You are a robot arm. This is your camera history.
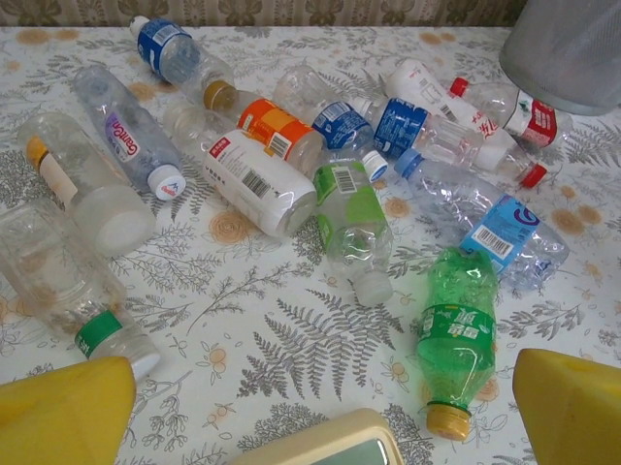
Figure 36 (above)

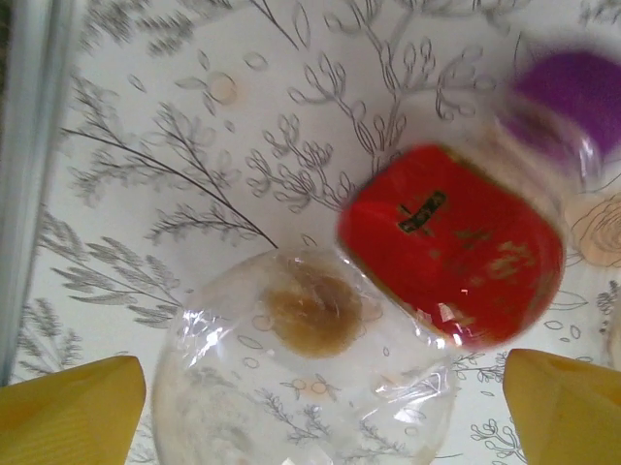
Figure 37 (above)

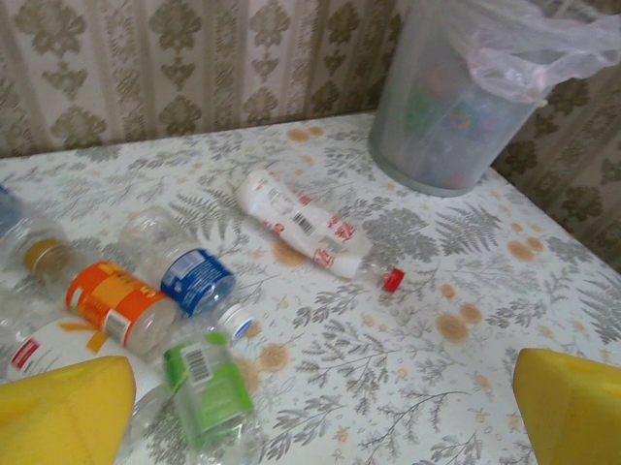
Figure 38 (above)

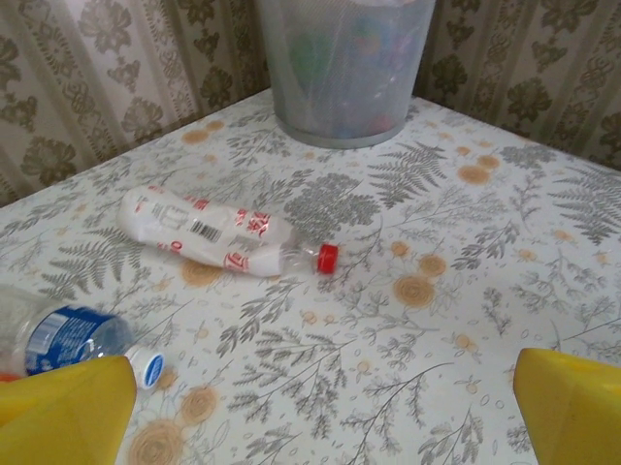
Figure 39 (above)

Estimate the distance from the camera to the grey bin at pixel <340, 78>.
About 47 centimetres from the camera.

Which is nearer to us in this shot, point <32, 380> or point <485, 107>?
That would be point <32, 380>.

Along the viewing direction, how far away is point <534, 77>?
That's 58 centimetres.

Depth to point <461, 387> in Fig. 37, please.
Looks like 16 centimetres.

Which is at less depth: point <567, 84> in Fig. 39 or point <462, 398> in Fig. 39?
Point <462, 398> in Fig. 39 is closer to the camera.

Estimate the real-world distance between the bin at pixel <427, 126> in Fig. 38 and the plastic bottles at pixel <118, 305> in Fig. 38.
Best guess: 46 centimetres.

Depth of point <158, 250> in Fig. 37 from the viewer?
Its depth is about 15 centimetres.

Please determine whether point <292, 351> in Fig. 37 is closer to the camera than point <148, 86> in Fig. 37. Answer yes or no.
No

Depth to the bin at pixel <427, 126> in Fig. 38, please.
It's 55 centimetres away.

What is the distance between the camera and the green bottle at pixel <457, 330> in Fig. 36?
The depth is 29 centimetres.

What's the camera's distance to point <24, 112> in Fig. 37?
The camera is 13 centimetres from point <24, 112> in Fig. 37.

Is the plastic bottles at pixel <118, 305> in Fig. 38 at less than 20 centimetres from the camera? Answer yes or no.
No

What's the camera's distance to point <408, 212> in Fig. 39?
Its depth is about 46 centimetres.

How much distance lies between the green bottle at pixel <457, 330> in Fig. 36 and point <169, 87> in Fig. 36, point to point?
Roughly 45 centimetres.

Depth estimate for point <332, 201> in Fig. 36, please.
Depth: 36 centimetres.

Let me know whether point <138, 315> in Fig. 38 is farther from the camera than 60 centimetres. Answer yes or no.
No

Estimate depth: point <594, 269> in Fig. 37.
13 centimetres or so.

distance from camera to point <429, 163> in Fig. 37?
Around 11 centimetres.

